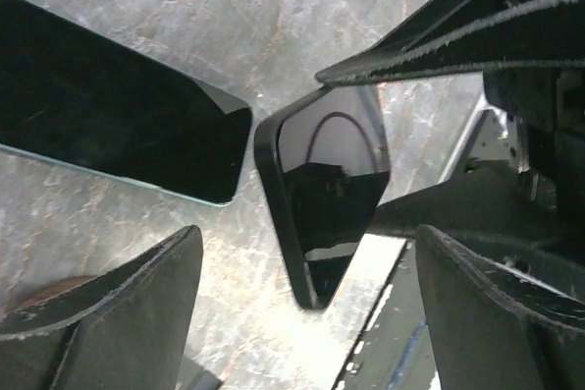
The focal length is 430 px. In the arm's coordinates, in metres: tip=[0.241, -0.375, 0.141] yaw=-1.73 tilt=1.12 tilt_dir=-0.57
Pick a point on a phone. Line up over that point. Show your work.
Phone: pixel (56, 96)
Where the gripper would land: (307, 235)
Offset right in the image ≈ -0.063 m
Offset up in the image ≈ 0.066 m
Image right, in the arm's axes = (cos(yaw), sin(yaw)) = (cos(-1.73), sin(-1.73)) = (-0.159, -0.987)
Image up, in the arm's axes = (-sin(yaw), cos(yaw)) = (0.987, -0.159)
Move = offset right * image right + offset up * image up = -0.063 * (-0.159, -0.987) + 0.066 * (0.987, -0.159) = (0.075, 0.052) m
Target = tip + move = (0.241, -0.375) + (0.075, 0.052) = (0.316, -0.323) m
Distance to move = sqrt(0.075^2 + 0.052^2) = 0.091 m
Already lined up (within 0.02 m)? 0.091 >= 0.02, so no
